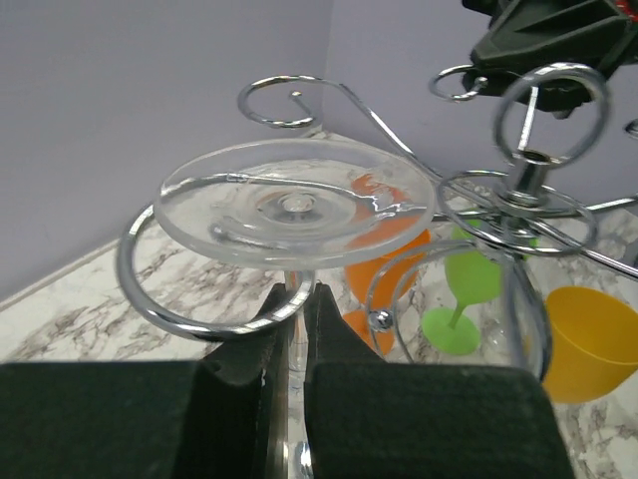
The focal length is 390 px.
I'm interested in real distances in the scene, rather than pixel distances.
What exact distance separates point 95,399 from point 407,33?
89.1 centimetres

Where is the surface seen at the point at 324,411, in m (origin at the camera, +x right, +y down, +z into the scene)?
(0.000, 0.014, 0.032)

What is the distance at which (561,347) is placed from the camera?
30.7 centimetres

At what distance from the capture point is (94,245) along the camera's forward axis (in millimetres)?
567

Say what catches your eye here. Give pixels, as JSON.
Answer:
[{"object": "wine glass rack", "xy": [148, 291]}]

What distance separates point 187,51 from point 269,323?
1.912 ft

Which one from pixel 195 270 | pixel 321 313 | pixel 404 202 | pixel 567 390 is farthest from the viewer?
pixel 195 270

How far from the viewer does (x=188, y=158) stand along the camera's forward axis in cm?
65.5

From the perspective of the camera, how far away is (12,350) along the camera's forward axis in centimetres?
43.0

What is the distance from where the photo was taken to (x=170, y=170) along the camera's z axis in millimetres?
633

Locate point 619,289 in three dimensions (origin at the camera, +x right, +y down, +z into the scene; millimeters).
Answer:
(461, 70, 599)

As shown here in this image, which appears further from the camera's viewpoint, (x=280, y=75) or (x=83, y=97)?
(x=280, y=75)

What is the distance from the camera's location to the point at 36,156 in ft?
1.473

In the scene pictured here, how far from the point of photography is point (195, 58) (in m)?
0.583

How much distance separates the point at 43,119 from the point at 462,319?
0.562 metres

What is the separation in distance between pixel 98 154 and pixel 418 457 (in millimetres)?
587

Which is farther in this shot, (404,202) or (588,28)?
(588,28)

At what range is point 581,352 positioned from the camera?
0.294m
